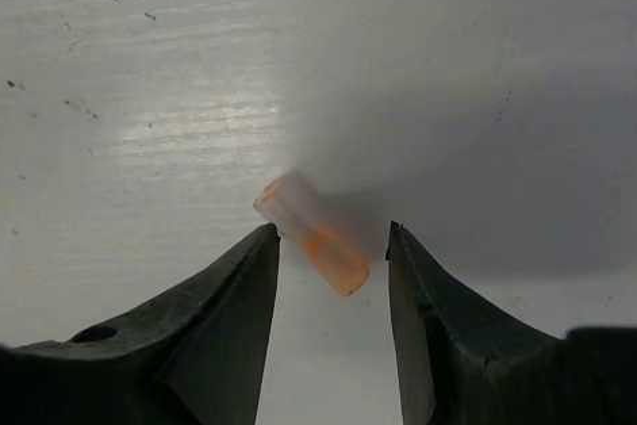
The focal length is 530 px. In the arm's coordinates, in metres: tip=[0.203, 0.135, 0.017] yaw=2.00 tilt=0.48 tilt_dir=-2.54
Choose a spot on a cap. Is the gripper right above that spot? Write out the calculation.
Cap: pixel (311, 233)
Spot straight below the gripper: (335, 222)
Offset right in the image ≈ -0.007 m
Offset up in the image ≈ -0.003 m
Image right, in the arm's axes = (cos(yaw), sin(yaw)) = (cos(2.00), sin(2.00)) = (-0.416, 0.909)
Image up, in the arm's axes = (-sin(yaw), cos(yaw)) = (-0.909, -0.416)
Move = offset right · image right + offset up · image up = -0.007 · (-0.416, 0.909) + (-0.003) · (-0.909, -0.416) = (0.006, -0.005) m
Goal = tip + move = (0.203, 0.135) + (0.006, -0.005) = (0.209, 0.130) m
Length of the move = √(0.006² + (-0.005)²) = 0.008 m
Lined up (within 0.02 m)? 0.008 < 0.02, so yes
